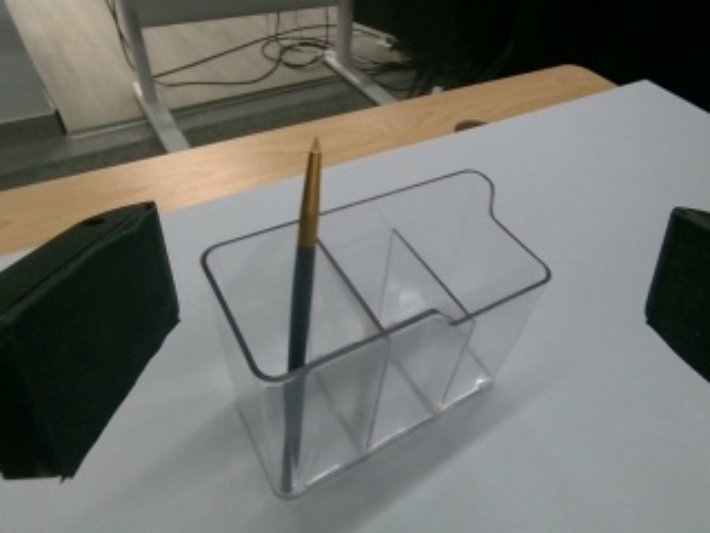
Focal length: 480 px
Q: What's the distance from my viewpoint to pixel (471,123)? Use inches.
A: 19.6 in
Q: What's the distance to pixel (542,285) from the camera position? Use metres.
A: 0.194 m
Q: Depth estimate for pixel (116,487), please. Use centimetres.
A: 21.2 cm
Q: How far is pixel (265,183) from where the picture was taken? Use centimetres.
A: 40.3 cm
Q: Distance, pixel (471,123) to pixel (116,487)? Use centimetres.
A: 43.9 cm
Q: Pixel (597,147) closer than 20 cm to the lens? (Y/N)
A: N
